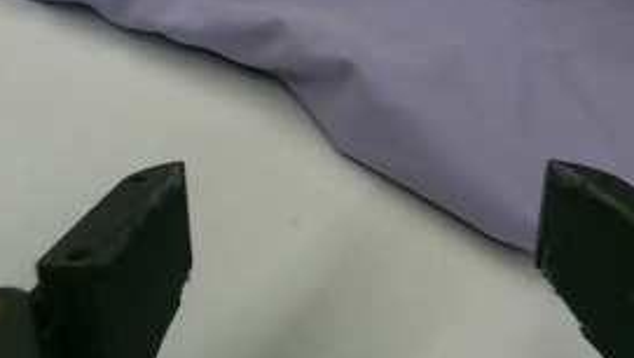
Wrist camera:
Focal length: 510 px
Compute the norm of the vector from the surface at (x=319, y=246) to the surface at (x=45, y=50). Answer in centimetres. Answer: 14.1 cm
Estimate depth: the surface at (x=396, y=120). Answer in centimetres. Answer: 18.1 cm
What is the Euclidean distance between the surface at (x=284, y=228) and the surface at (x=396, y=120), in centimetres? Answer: 5.5 cm
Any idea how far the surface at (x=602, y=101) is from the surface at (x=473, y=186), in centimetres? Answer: 10.6 cm
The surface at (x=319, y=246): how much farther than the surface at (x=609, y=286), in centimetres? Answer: 9.3 cm
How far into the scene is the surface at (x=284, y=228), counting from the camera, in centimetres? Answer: 17.3 cm
